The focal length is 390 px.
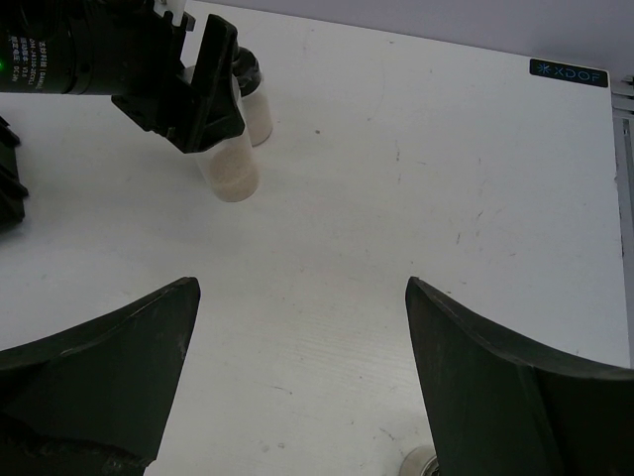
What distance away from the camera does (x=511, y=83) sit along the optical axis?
55.6 centimetres

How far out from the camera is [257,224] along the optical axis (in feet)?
1.539

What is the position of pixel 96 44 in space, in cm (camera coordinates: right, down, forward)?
(-14.0, -12.6, 24.3)

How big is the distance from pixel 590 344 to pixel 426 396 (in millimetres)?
383

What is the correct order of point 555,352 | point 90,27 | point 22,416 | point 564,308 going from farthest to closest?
point 564,308
point 90,27
point 555,352
point 22,416

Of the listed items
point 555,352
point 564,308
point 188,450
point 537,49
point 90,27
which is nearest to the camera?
point 555,352

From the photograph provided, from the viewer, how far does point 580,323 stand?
414mm

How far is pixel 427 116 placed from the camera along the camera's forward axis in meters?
0.532

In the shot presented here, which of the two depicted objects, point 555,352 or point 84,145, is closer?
point 555,352

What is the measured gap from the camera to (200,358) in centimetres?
40.6

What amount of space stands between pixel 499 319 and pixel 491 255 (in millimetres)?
76

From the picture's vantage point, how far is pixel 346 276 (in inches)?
17.35

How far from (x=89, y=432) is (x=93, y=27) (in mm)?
252

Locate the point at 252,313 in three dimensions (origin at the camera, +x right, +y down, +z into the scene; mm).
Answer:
(-71, 76, 425)

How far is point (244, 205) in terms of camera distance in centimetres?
48.0

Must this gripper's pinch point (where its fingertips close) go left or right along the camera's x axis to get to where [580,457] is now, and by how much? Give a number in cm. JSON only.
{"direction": "right", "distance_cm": 4.5}

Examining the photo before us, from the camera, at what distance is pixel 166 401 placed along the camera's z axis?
0.121 meters

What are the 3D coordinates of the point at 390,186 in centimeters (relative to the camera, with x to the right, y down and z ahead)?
(9.2, -7.2, 48.7)

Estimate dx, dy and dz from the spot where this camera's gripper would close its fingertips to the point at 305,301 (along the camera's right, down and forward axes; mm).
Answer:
(-7, 47, 280)

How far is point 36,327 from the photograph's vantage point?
0.421m

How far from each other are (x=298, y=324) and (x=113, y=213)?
27.0cm

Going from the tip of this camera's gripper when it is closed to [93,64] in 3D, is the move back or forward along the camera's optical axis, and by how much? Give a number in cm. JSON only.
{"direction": "forward", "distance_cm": 9.8}

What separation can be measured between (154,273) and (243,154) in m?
0.171

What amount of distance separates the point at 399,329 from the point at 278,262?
0.505 ft

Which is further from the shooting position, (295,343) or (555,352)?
(295,343)

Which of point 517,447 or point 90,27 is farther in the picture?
point 90,27

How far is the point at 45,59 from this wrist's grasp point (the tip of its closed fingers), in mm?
207
